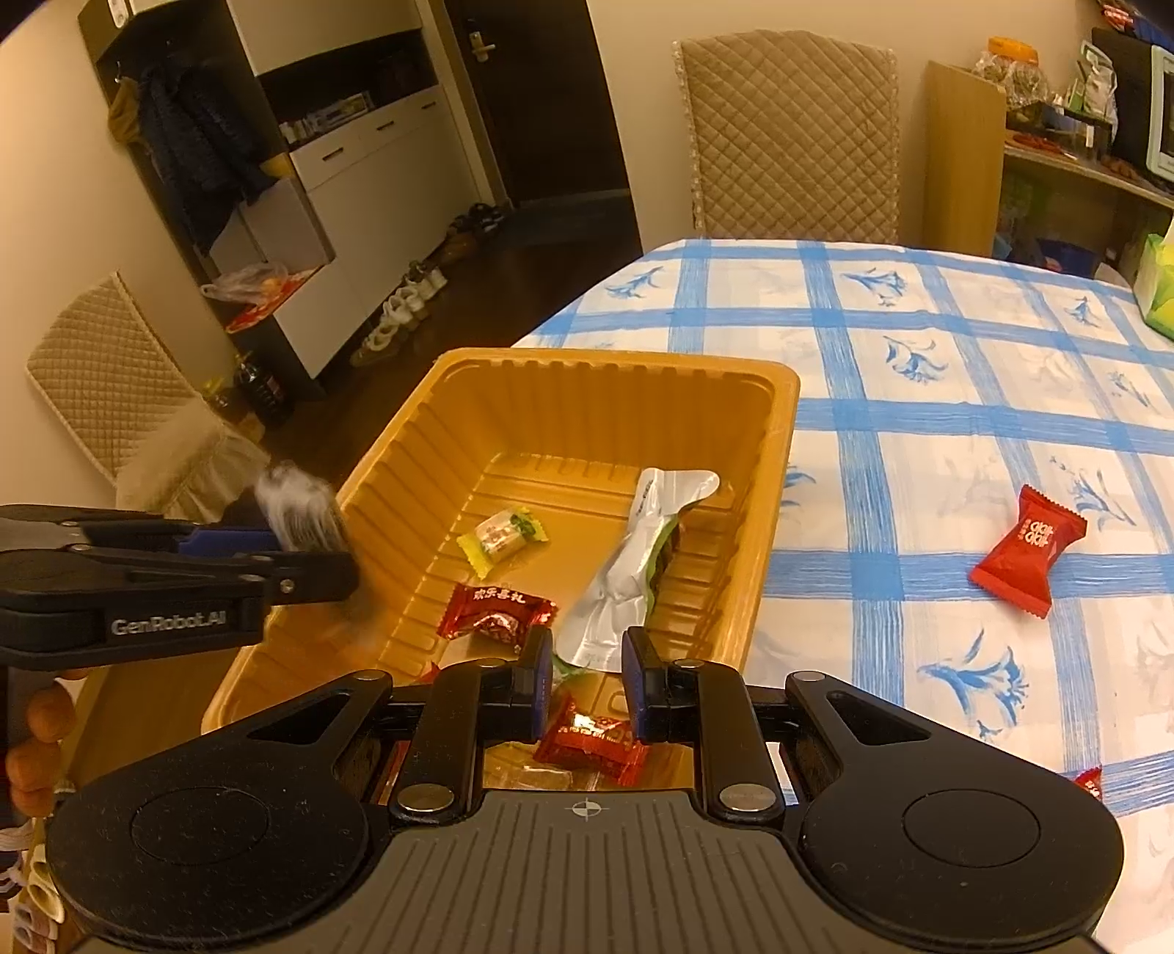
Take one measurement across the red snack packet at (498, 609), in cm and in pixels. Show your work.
Real span ≈ 2.6 cm
Opposite edges: (492, 638), (503, 587)
Apparent span = sqrt((503 - 492)^2 + (638 - 587)^2) = 52 px
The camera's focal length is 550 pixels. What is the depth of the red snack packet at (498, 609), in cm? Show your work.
Depth = focal length * real span / apparent span = 550 * 2.6 / 52 = 27.5 cm
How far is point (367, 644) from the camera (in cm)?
27.3
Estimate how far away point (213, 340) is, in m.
1.675
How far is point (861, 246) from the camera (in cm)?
45.3
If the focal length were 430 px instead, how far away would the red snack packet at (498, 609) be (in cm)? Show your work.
Depth = focal length * real span / apparent span = 430 * 2.6 / 52 = 21.5 cm
